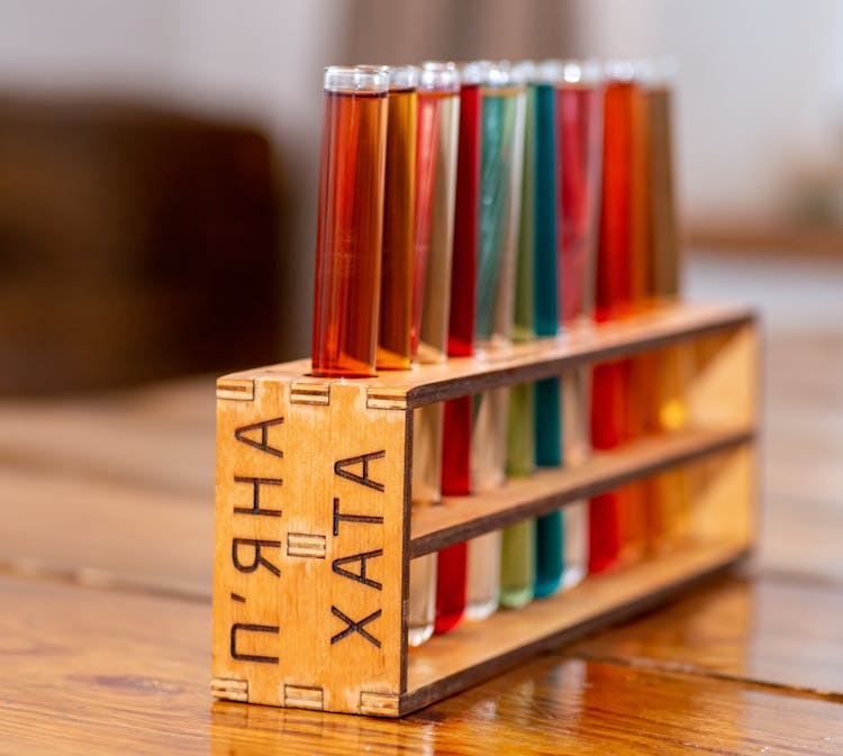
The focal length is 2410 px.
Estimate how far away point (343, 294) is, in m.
0.605
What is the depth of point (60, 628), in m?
0.670
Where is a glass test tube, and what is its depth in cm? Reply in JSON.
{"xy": [432, 304], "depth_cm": 64.1}
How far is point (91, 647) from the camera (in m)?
0.651
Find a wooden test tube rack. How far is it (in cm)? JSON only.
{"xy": [369, 533], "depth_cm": 59.1}
